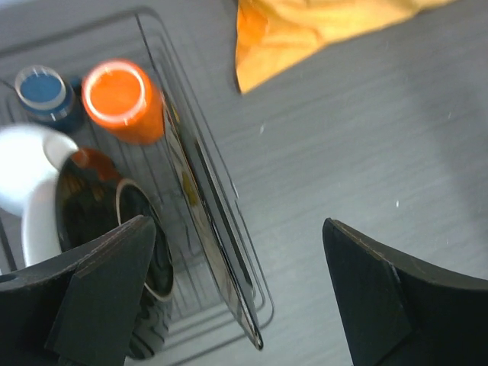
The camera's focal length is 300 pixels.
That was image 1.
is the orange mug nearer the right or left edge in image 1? left
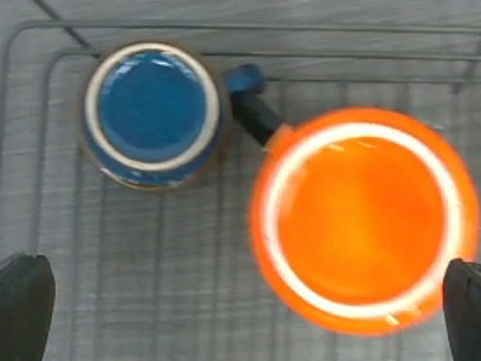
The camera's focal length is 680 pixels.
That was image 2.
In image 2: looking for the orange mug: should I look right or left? right
